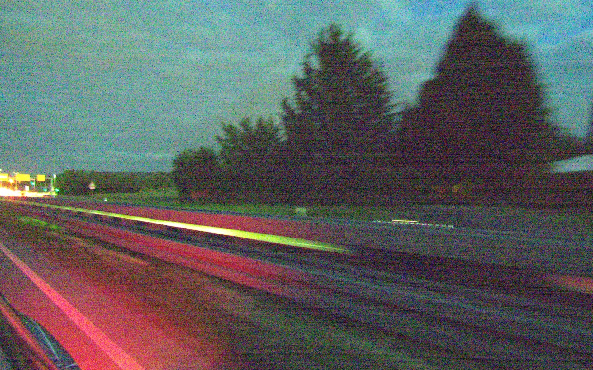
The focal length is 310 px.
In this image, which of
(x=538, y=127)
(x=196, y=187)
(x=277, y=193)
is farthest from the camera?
(x=196, y=187)

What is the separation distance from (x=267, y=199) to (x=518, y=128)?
1992 cm

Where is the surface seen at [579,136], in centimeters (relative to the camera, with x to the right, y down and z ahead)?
(2657, -438, 2957)

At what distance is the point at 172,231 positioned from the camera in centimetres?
1312

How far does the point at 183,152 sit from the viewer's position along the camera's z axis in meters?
39.4

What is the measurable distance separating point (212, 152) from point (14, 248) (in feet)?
97.3

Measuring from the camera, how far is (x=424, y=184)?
64.9ft

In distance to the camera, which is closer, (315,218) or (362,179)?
(315,218)

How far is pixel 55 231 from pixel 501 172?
2039cm

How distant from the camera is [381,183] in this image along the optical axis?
72.8ft

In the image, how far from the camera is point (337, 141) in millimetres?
24080

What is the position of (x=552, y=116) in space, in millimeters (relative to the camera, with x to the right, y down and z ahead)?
(14052, -3666, 17272)

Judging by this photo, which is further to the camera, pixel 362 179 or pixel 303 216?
pixel 362 179

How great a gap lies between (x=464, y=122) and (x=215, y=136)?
2431 cm

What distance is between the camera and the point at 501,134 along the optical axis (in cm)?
1672

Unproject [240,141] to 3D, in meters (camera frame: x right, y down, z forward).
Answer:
(-6.23, -4.73, 34.23)

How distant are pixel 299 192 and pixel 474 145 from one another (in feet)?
44.9

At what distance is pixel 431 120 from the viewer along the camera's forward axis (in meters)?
18.9

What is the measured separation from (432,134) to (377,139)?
22.2 ft

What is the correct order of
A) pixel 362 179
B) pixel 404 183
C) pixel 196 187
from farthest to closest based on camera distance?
pixel 196 187 > pixel 362 179 > pixel 404 183

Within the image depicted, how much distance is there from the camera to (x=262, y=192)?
29.7 meters

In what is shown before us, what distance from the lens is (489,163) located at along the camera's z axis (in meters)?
17.6

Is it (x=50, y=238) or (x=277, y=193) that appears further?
(x=277, y=193)
